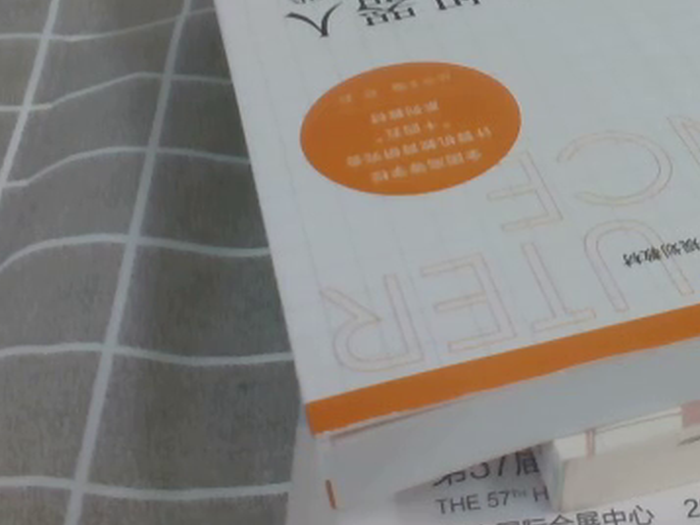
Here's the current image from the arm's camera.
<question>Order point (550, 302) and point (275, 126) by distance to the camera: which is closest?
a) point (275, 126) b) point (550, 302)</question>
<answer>b</answer>
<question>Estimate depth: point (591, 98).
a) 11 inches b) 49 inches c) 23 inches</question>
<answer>a</answer>
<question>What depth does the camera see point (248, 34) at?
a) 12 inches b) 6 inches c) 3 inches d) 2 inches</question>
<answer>a</answer>
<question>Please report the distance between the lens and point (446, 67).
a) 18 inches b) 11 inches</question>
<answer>b</answer>
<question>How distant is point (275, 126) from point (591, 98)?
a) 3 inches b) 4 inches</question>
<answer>a</answer>
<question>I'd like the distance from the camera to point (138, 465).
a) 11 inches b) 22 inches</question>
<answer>a</answer>
